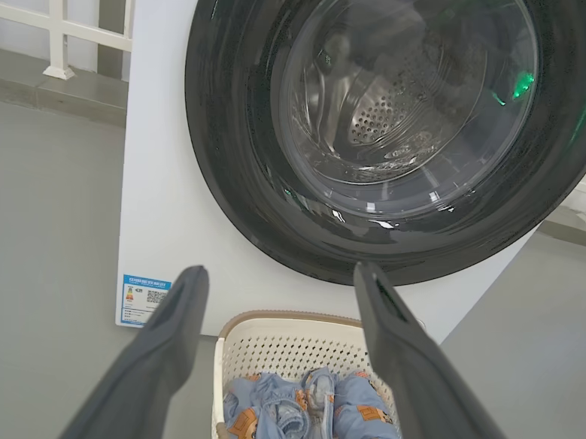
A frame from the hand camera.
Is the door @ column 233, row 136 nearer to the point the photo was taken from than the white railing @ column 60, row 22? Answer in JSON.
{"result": true}

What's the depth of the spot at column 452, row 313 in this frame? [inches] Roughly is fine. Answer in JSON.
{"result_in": 25}

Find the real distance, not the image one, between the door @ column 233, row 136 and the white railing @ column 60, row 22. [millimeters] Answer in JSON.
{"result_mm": 1028}

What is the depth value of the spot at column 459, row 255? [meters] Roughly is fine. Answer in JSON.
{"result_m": 0.50}

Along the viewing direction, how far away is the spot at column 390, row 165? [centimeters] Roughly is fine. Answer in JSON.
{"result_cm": 51}

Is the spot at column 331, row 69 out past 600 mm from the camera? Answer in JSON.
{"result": false}

